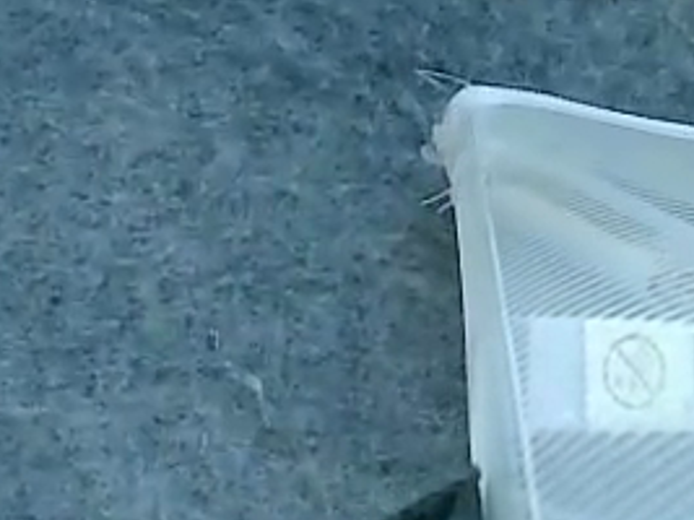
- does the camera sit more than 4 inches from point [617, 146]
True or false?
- True
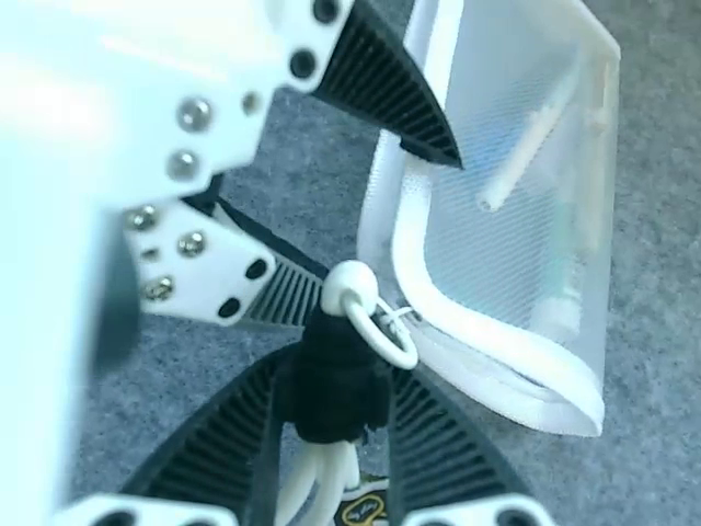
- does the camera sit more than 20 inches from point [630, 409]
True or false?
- False
